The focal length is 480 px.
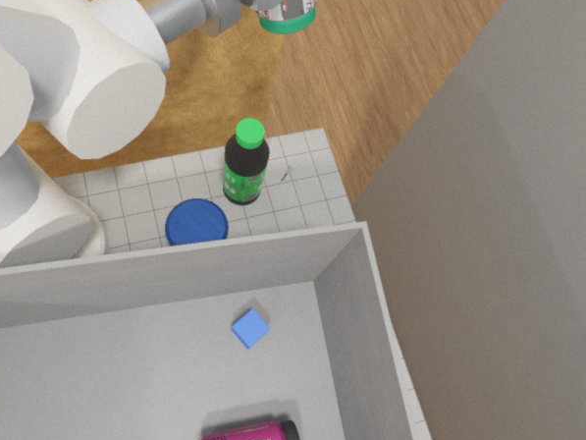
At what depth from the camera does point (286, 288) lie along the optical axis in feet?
2.023

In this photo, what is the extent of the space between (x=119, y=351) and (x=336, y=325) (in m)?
0.255

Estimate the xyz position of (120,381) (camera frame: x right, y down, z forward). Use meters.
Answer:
(-0.198, 0.185, 0.549)

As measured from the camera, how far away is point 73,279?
1.350 feet

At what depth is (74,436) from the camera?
523 mm

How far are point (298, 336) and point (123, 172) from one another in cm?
31.4

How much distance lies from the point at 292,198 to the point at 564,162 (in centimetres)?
32.9

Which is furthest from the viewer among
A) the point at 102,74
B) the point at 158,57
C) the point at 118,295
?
the point at 118,295

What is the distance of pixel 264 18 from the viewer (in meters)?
0.525

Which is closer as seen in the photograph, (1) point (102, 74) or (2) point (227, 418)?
(1) point (102, 74)

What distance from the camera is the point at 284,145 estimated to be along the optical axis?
68.9cm

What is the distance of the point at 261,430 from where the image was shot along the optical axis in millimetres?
509

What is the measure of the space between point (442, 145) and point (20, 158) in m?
0.586

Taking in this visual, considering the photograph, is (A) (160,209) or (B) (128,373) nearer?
(B) (128,373)

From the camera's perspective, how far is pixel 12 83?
0.896ft

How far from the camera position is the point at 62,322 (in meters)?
0.560

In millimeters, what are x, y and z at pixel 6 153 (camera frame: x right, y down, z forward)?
(-208, -48, 348)
